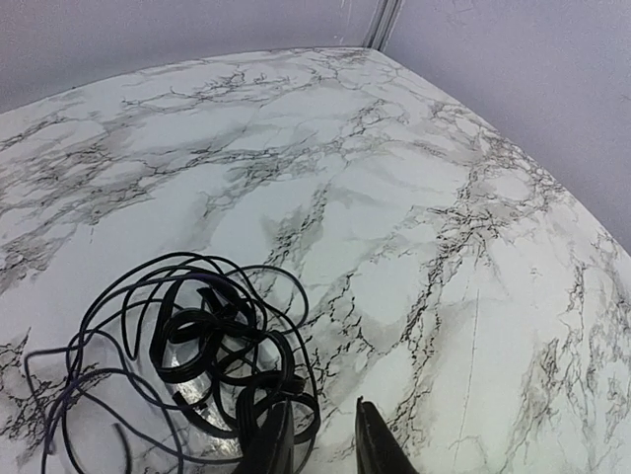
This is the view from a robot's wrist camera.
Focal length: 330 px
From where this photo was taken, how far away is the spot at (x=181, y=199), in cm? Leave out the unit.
21.2
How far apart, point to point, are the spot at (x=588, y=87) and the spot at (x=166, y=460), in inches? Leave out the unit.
24.7
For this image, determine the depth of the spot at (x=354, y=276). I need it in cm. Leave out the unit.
20.8
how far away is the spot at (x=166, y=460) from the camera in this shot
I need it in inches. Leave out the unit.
4.6
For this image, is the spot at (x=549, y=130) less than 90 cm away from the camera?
yes
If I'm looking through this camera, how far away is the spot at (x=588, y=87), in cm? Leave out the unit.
35.5
